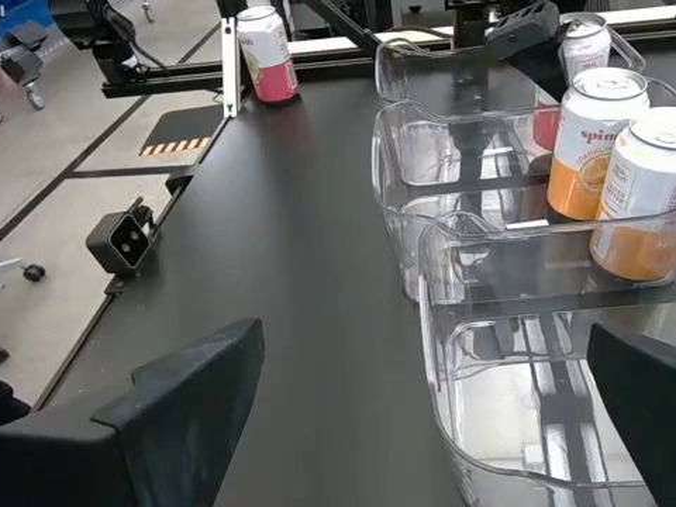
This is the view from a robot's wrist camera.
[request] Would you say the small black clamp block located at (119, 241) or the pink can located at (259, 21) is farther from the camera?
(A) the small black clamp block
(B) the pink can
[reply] B
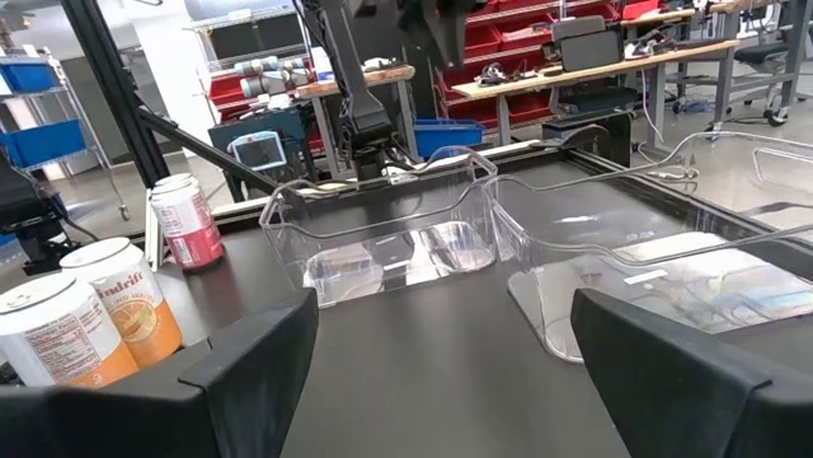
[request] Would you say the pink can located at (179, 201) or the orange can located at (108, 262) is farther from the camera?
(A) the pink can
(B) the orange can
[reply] A
